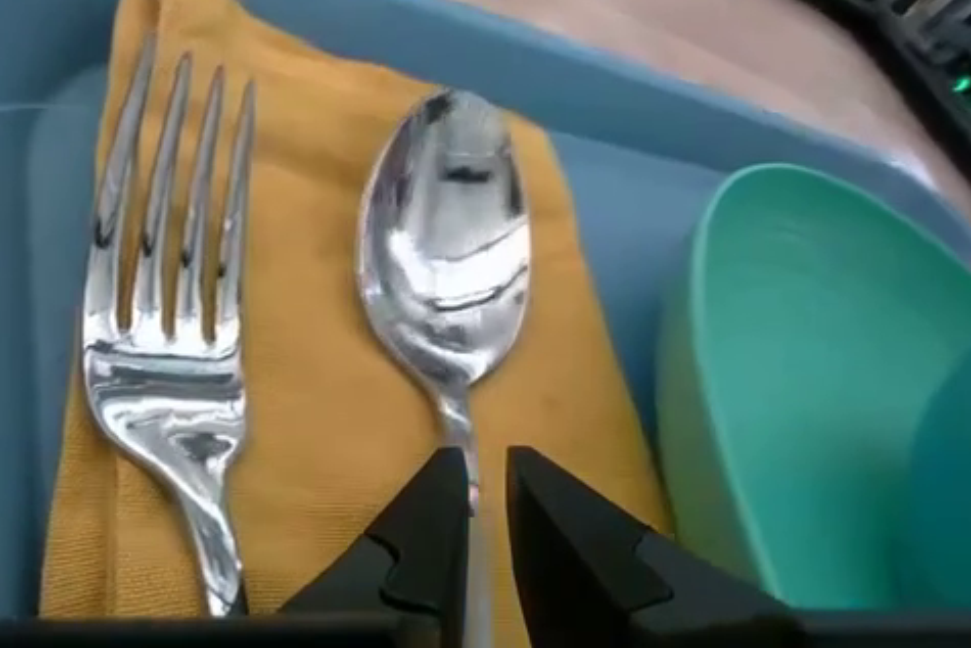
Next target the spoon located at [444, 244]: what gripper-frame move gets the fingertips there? 0.005 m left, then 0.029 m up, then 0.042 m forward
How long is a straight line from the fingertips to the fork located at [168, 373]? 0.052 m
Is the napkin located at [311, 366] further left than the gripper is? yes
